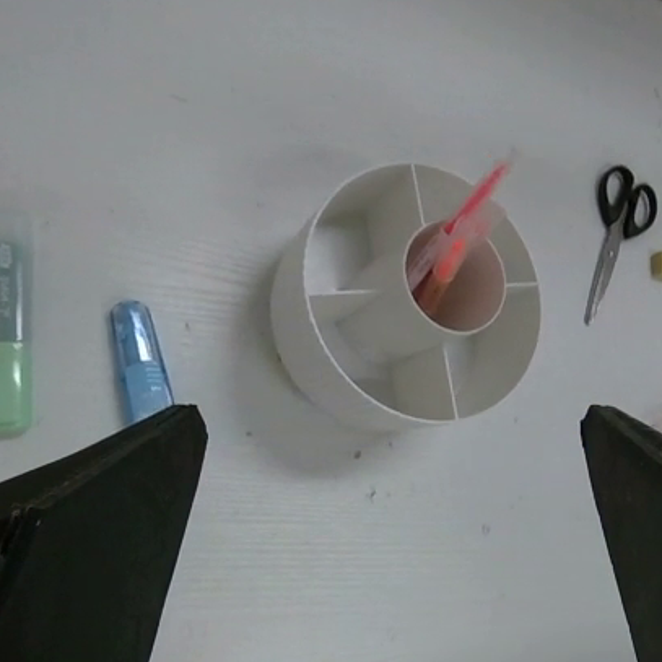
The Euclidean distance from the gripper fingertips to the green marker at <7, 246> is 28 centimeters.
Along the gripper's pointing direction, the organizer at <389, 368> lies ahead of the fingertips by 16 centimeters.
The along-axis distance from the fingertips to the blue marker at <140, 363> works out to 13 centimeters.
